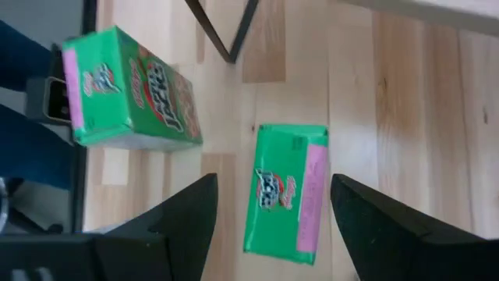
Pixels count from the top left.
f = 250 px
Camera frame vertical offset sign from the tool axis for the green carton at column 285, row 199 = down
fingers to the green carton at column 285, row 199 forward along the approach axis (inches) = 0.5
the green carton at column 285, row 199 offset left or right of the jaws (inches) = right: 0.3
